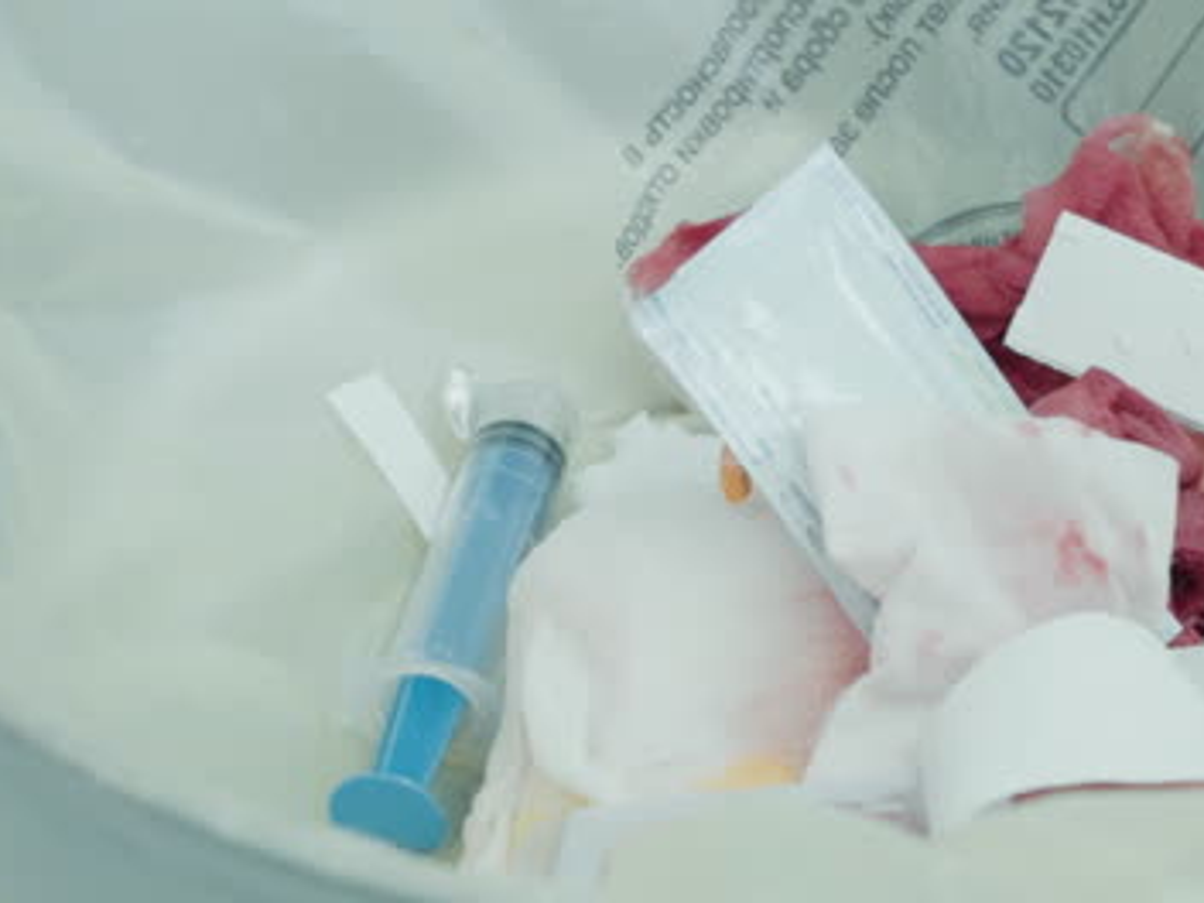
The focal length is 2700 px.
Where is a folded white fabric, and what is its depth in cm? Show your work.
Pixel: (661, 644)
Edge pixels: (514, 856), (757, 504)
Size in the image = sqrt((757 - 514)^2 + (856 - 504)^2) = 428 px
Real size ≈ 8.8 cm
Depth = focal length * real size / size in the image = 2700 * 8.8 / 428 = 55.5 cm
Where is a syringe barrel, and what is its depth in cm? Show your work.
Pixel: (477, 562)
Edge pixels: (442, 678), (521, 422)
Size in the image = sqrt((521 - 442)^2 + (678 - 422)^2) = 268 px
Real size ≈ 6.0 cm
Depth = focal length * real size / size in the image = 2700 * 6.0 / 268 = 60.4 cm
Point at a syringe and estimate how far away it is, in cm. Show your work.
Pixel: (460, 610)
Edge pixels: (388, 839), (531, 384)
Size in the image = sqrt((531 - 388)^2 + (839 - 384)^2) = 477 px
Real size ≈ 10.5 cm
Depth = focal length * real size / size in the image = 2700 * 10.5 / 477 = 59.4 cm
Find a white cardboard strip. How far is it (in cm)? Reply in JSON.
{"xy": [1185, 340], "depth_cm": 59.5}
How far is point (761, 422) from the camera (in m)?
0.574
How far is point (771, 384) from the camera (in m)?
0.579
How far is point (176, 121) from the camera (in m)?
0.608
